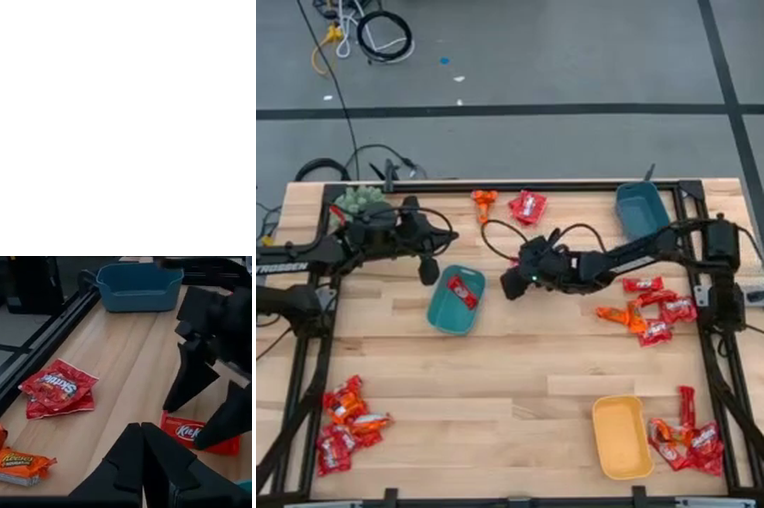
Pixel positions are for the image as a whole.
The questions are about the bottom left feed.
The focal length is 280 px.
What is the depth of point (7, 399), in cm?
35.3
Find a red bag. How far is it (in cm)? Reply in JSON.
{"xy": [59, 386], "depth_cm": 34.4}
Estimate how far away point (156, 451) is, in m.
0.079
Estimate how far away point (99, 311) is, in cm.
53.7
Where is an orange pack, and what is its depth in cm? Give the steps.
Location: (16, 463)
Endpoints: (17, 483), (21, 453)
Size in pixels = √((21 − 17)² + (483 − 453)²) = 30 px
Physical size ≈ 2.8 cm
Distance = focal length × physical size / size in pixels = 280 × 2.8 / 30 = 26.1 cm
